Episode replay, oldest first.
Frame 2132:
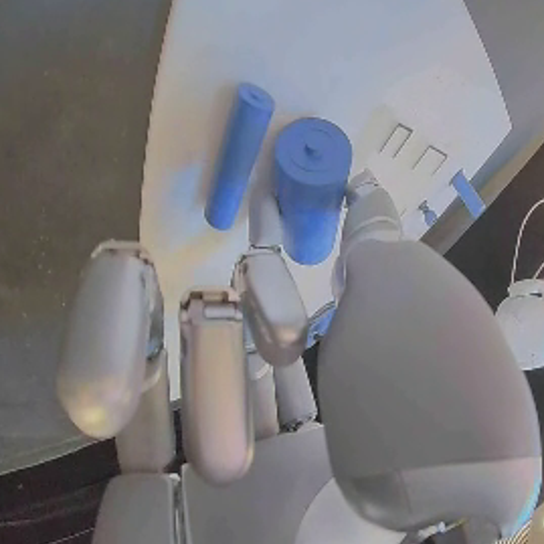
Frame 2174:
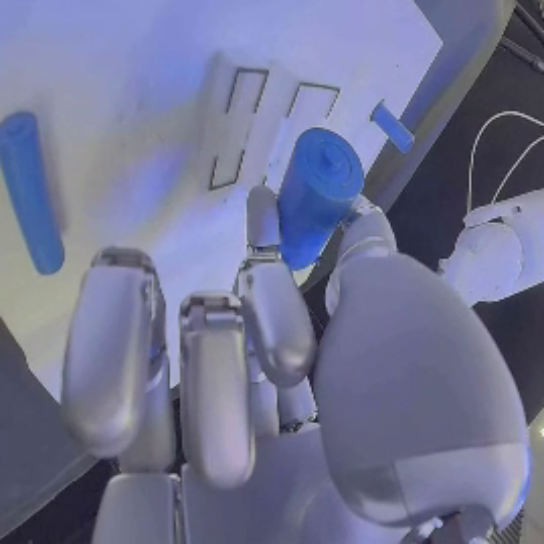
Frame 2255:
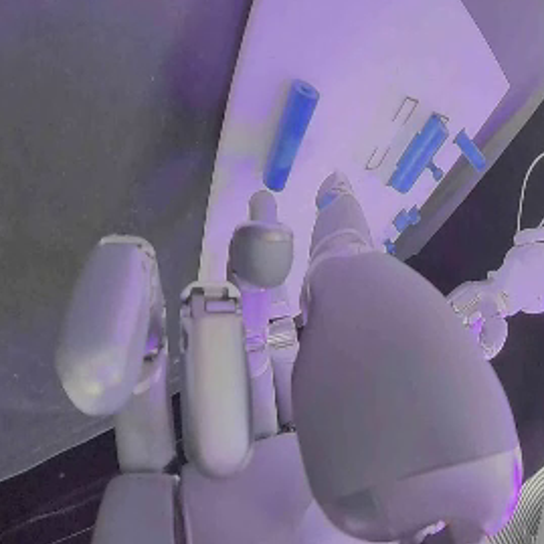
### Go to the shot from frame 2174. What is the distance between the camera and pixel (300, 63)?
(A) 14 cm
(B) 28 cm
A

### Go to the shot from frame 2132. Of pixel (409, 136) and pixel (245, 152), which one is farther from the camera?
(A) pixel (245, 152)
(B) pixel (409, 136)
B

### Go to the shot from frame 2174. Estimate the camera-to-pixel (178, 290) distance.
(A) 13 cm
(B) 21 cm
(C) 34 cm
B

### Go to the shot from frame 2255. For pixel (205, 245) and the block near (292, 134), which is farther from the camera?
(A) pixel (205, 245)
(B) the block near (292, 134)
A

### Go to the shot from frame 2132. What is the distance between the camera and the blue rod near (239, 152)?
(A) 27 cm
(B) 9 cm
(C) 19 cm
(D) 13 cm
B

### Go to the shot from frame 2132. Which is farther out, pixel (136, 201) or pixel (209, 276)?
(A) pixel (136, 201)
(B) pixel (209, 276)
B

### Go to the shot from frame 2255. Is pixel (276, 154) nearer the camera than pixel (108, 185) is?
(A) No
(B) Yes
A

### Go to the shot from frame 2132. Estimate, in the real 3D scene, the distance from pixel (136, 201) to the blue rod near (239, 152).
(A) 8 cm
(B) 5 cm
B

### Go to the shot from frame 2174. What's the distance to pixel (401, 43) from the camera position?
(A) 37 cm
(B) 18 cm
B

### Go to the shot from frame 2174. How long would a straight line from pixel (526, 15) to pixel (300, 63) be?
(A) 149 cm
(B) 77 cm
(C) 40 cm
B

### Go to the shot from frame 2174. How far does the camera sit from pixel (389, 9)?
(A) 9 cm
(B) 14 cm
B

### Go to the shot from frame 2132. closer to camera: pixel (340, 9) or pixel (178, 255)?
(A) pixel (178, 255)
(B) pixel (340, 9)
B

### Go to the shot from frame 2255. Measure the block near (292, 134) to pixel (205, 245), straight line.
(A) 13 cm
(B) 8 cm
B

